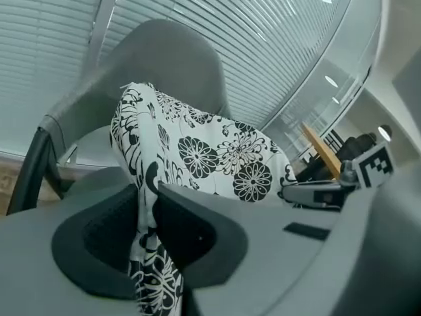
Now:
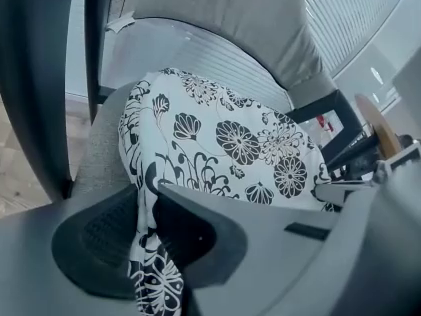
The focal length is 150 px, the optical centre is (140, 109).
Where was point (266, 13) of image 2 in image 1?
[211, 51]
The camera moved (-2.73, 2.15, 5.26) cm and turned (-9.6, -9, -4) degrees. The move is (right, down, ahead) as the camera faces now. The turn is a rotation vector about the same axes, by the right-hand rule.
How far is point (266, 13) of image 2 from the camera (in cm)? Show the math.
In image 1: (211, 51)
Lens distortion: too large to triangulate
Depth by eye ≈ 23.2 cm
